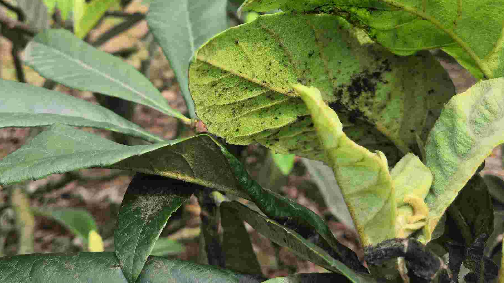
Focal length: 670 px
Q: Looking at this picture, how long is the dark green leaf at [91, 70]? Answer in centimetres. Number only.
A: 8.6
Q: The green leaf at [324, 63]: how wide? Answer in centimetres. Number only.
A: 5.4
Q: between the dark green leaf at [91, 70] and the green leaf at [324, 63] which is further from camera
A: dark green leaf
